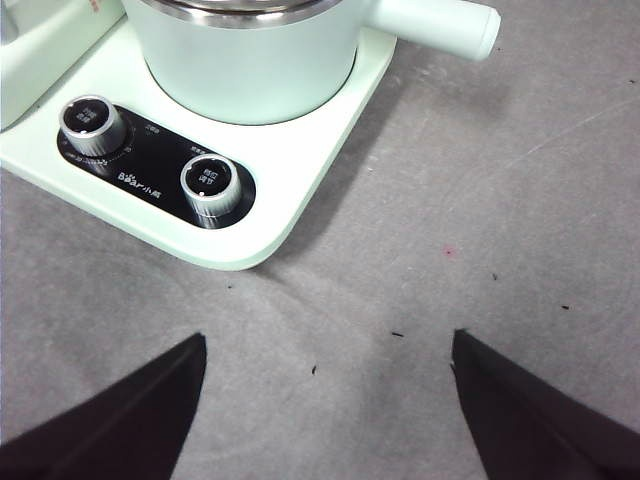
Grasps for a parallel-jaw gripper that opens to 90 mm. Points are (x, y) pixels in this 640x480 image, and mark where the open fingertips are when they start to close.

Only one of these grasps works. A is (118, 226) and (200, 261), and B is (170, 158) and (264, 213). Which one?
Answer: B

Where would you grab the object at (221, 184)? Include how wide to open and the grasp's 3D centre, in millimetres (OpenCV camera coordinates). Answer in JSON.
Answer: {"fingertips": [[150, 173], [277, 201]], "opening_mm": 80, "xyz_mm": [-70, -32, 278]}

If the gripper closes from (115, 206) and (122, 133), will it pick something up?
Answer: No

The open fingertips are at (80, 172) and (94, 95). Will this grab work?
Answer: Yes

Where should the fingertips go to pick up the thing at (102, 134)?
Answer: [[54, 152], [138, 114]]

